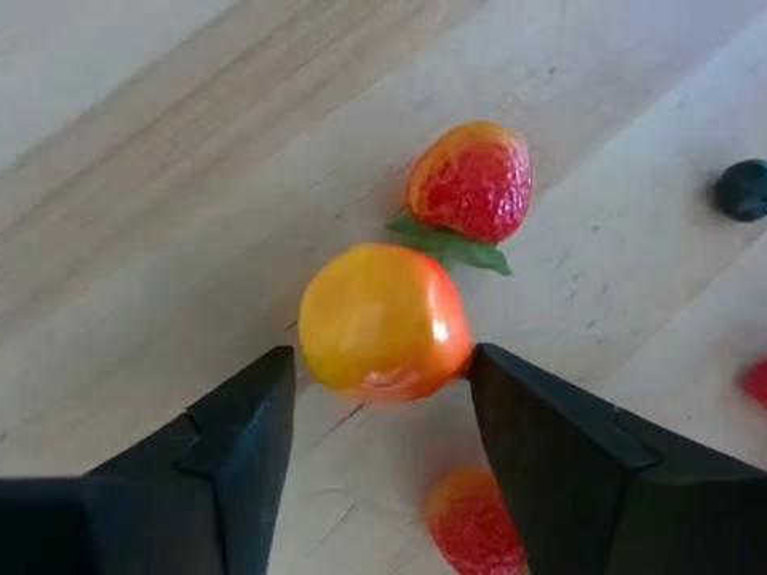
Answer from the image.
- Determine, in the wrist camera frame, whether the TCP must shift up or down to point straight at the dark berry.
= up
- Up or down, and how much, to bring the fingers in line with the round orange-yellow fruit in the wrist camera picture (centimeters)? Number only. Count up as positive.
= +1.6
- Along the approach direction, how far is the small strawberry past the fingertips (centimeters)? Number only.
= 0.7
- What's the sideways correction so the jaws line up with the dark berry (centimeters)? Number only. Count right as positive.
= +8.9
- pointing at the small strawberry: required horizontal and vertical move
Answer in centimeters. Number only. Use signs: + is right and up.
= +1.4, +3.9
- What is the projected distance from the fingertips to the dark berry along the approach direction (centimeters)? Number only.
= 3.1
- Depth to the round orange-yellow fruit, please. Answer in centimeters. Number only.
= 9.7
